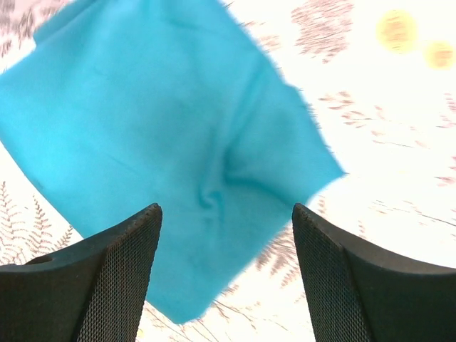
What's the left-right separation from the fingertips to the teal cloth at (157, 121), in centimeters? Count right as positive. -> -5.7
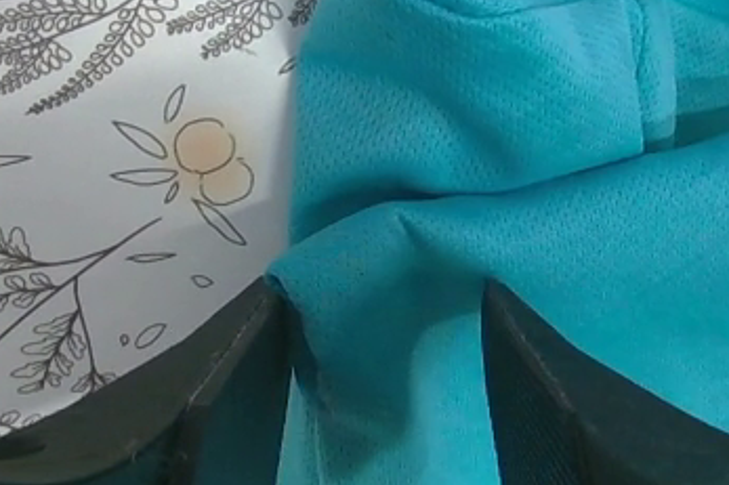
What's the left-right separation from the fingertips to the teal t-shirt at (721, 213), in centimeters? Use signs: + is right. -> 6.6
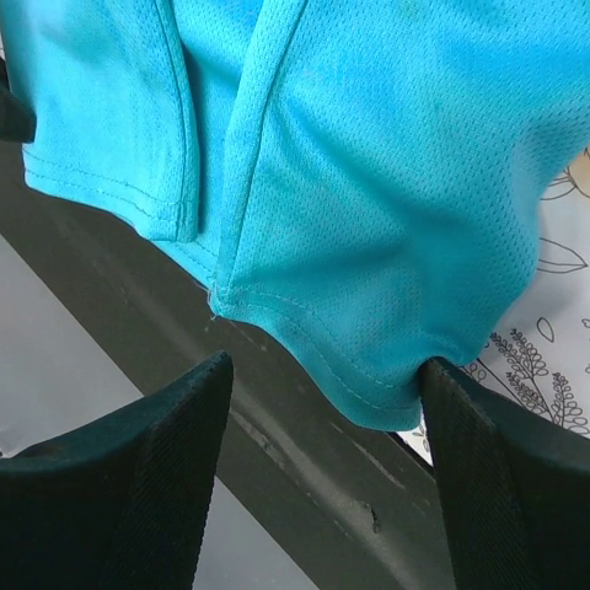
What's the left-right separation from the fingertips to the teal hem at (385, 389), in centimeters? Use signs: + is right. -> 1.7
